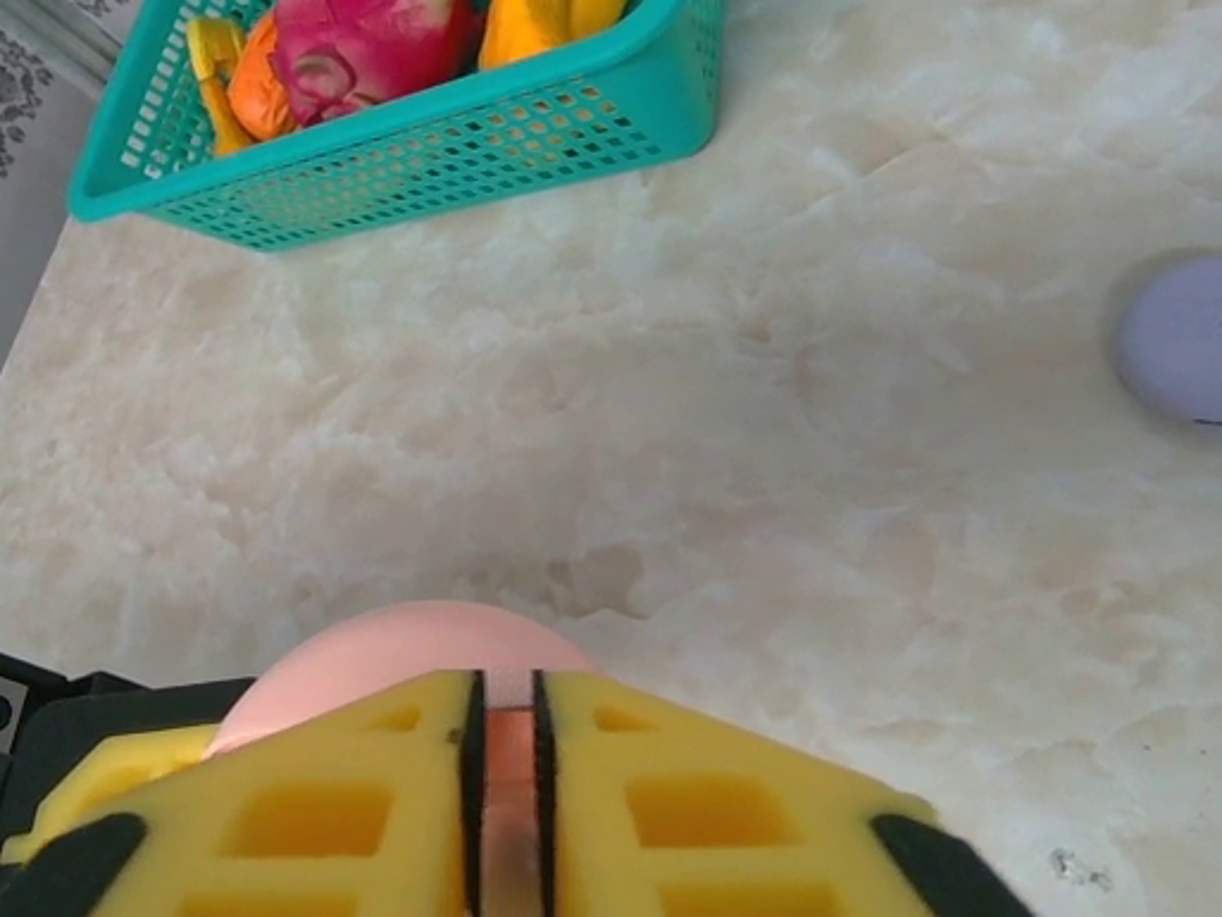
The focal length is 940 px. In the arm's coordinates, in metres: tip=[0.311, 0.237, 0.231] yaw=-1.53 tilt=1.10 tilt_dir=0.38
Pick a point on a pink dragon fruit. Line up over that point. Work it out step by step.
Pink dragon fruit: at (375, 13)
Spot straight below the gripper: (525, 720)
Offset right in the picture ≈ -0.156 m
Offset up in the picture ≈ 0.352 m
Picture right, in the arm's axes = (cos(yaw), sin(yaw)) = (cos(-1.53), sin(-1.53)) = (0.041, -0.999)
Picture up, in the arm's axes = (-sin(yaw), cos(yaw)) = (0.999, 0.041)
Move = offset right × picture right + offset up × picture up = -0.156 × (0.041, -0.999) + 0.352 × (0.999, 0.041) = (0.345, 0.170) m
New position = tip + move = (0.311, 0.237) + (0.345, 0.170) = (0.656, 0.407) m
Length of the move = √(0.345² + 0.170²) = 0.385 m
Lined up already (within 0.02 m)? 0.385 ≥ 0.02, so no
